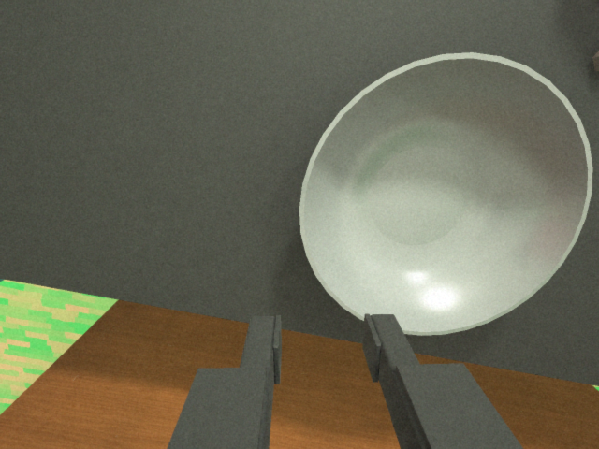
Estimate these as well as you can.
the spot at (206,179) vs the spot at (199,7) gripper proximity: The spot at (206,179).
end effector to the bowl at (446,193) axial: 14.0 centimetres.
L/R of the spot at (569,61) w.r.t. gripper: Right.
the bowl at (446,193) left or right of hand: Right.
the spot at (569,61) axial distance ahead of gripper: 14.4 centimetres.
